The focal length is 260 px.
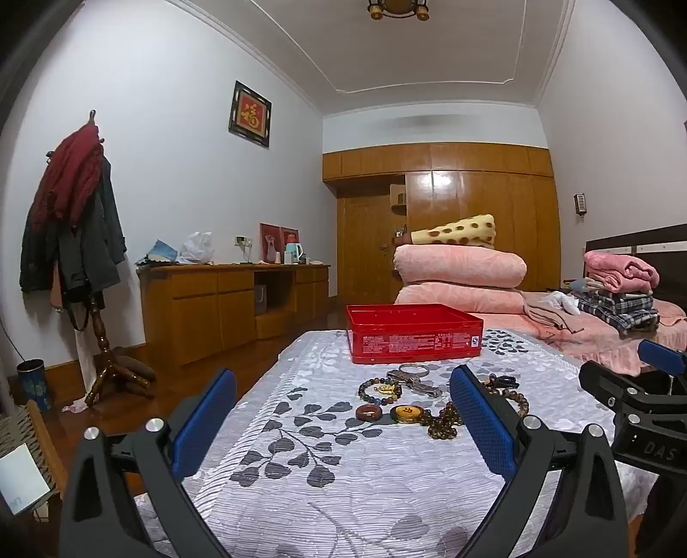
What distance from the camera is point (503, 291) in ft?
3.54

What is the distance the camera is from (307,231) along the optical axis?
3.56 meters

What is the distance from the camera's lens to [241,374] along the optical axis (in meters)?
1.42

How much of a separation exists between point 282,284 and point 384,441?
7.913 feet

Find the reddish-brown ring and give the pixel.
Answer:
[368, 413]

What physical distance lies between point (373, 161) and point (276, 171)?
153.9cm

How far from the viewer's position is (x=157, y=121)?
1.31 metres

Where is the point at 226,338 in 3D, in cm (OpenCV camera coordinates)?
(-82.5, 32.5, 171.2)

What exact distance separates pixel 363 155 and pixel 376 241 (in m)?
1.40

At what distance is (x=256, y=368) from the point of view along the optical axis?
1.53 m

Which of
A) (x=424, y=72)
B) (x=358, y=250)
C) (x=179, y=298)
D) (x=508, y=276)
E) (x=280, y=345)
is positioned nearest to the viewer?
(x=508, y=276)

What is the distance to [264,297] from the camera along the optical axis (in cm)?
214.7

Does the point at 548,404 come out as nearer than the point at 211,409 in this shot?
No

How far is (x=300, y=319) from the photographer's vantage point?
2.62 metres

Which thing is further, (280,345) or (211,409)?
(280,345)

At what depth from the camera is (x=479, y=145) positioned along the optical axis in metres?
3.01

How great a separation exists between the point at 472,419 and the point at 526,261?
379.0 cm

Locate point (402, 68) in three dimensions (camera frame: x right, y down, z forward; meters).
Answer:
(0.769, -2.925, 2.464)
